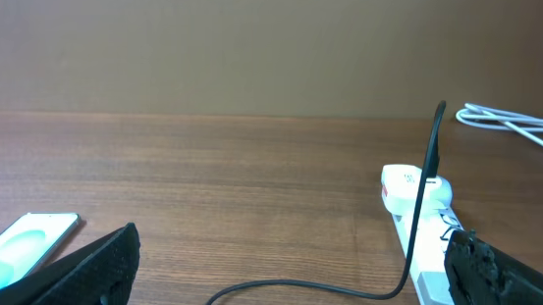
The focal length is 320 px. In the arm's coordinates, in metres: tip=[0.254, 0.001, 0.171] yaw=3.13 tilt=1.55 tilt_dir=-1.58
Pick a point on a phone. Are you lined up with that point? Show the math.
Phone: at (20, 250)
Going straight down, the gripper lands: below the picture
Offset right in the picture ≈ -0.271 m
Offset up in the picture ≈ 0.157 m
Picture right, in the arm's axes = (cos(yaw), sin(yaw)) = (cos(3.13), sin(3.13)) = (-1.000, 0.012)
Picture up, in the arm's axes = (-sin(yaw), cos(yaw)) = (-0.012, -1.000)
Move = offset right * picture right + offset up * picture up = -0.271 * (-1.000, 0.012) + 0.157 * (-0.012, -1.000) = (0.269, -0.160) m
Goal = tip + move = (0.254, 0.001) + (0.269, -0.160) = (0.523, -0.159) m
Distance to move = sqrt(0.269^2 + (-0.160)^2) = 0.313 m
Lined up (within 0.02 m)? 0.313 >= 0.02, so no
